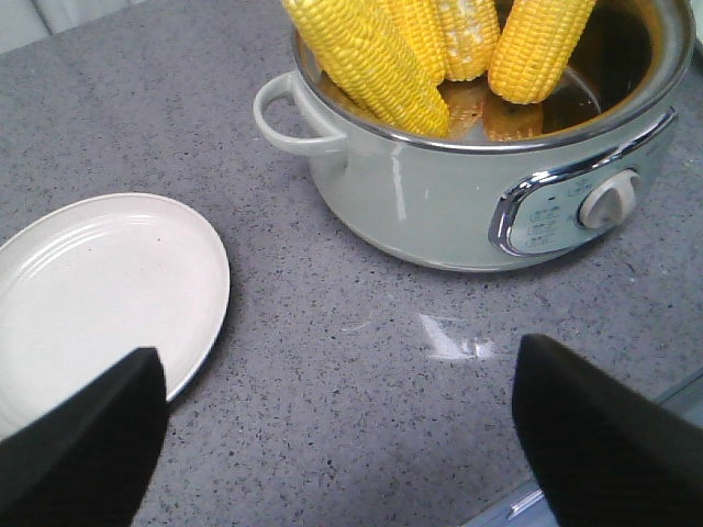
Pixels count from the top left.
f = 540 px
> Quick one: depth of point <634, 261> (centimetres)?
About 37.9 cm.
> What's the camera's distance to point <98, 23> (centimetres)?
Close to 63.5 cm.
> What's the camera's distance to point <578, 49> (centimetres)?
Maybe 40.1 cm.
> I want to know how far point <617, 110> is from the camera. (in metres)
That's 0.282 m.
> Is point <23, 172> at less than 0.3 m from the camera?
no
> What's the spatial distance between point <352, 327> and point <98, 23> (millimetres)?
Roughly 497 mm.
